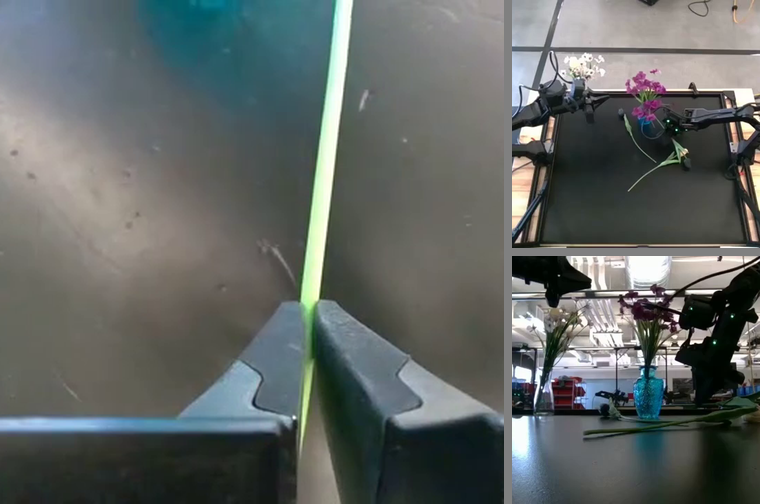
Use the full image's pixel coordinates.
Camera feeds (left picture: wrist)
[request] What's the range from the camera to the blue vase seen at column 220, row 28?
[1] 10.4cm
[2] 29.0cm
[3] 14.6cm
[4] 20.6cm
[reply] 3
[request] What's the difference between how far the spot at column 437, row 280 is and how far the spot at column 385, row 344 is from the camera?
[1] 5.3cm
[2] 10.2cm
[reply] 1
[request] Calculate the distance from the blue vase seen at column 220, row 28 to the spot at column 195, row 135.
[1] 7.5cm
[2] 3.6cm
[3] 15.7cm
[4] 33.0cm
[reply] 2
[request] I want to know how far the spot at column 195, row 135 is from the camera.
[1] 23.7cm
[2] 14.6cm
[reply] 2
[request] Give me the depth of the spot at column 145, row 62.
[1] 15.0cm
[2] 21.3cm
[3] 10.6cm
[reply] 1
